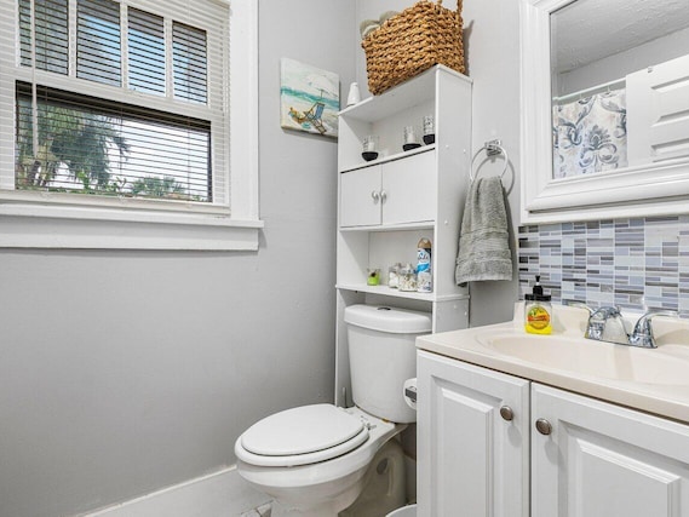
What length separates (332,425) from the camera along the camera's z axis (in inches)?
49.9

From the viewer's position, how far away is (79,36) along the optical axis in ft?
4.17

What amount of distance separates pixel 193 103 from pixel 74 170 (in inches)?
20.1

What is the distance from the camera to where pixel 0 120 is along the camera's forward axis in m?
1.15

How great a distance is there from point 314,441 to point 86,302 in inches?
35.2

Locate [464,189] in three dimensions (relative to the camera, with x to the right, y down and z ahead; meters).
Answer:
(0.43, -0.25, 1.34)

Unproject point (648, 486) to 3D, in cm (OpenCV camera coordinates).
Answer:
(47, 35, 59)

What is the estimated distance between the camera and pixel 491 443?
32.0 inches

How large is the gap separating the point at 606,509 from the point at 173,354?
4.39 ft

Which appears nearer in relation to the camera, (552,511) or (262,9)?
(552,511)

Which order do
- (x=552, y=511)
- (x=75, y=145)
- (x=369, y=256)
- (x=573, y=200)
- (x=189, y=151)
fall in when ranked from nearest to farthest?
1. (x=552, y=511)
2. (x=573, y=200)
3. (x=75, y=145)
4. (x=189, y=151)
5. (x=369, y=256)

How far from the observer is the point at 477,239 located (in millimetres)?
1210

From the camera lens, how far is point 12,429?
114cm

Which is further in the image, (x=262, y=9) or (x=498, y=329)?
(x=262, y=9)

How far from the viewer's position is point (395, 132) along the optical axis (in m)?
1.70

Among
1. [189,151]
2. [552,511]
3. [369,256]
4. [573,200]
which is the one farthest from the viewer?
[369,256]

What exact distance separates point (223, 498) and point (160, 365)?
23.9 inches

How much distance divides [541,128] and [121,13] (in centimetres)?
152

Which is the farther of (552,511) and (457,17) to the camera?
(457,17)

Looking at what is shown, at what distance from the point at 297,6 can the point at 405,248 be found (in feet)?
3.96

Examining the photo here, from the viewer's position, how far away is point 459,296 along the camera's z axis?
1.33 meters

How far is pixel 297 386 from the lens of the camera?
1702 millimetres

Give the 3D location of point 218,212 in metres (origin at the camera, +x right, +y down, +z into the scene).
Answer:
(-0.52, -0.19, 1.53)
